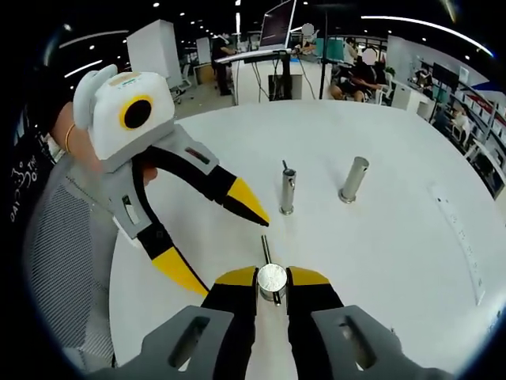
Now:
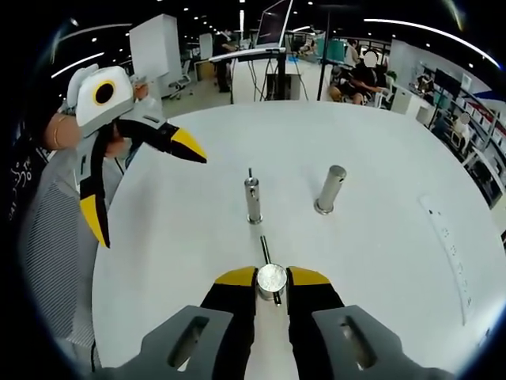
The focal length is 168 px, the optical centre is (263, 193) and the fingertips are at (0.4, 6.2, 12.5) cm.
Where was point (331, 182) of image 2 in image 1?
[355, 172]
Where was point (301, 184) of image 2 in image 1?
[324, 176]
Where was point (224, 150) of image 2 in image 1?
[237, 151]
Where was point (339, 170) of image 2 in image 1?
[362, 161]
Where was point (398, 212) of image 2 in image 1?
[411, 199]
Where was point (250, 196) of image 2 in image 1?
[288, 186]
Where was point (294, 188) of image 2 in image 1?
[318, 180]
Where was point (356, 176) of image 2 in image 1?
[373, 167]
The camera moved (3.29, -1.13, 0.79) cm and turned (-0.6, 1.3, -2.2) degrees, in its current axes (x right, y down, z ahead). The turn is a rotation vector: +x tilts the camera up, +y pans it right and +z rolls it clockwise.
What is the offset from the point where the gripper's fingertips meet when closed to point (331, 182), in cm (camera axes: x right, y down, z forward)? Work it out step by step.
In image 1: (355, 172)
Lens distortion: too large to triangulate
Depth ~ 17.0 cm
Right of the camera ~ 7.4 cm
Down from the camera ~ -1.2 cm
From the fingertips = (right, down, depth) - fingertips = (7.4, -1.2, 17.0) - (0.4, 6.2, 12.5) = (7.0, -7.4, 4.5) cm
Would closing now pinch that exact spot? no
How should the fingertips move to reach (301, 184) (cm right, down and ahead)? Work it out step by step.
In image 1: (324, 176)
Lens distortion: too large to triangulate
Depth ~ 23.9 cm
Right of the camera = (x - centre x) * depth / focal length = (301 - 263) * 23.9 / 168 = 5.4 cm
Down from the camera = (y - centre y) * depth / focal length = (184 - 193) * 23.9 / 168 = -1.3 cm
From the fingertips = (right, down, depth) - fingertips = (5.4, -1.3, 23.9) - (0.4, 6.2, 12.5) = (5.0, -7.5, 11.4) cm
Would closing now pinch that exact spot? no
